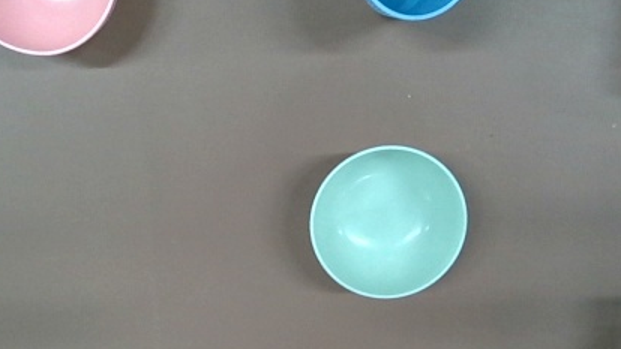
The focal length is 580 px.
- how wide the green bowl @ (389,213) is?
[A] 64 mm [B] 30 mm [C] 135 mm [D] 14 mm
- [C] 135 mm
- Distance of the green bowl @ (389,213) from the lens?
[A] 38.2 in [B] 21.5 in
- [B] 21.5 in
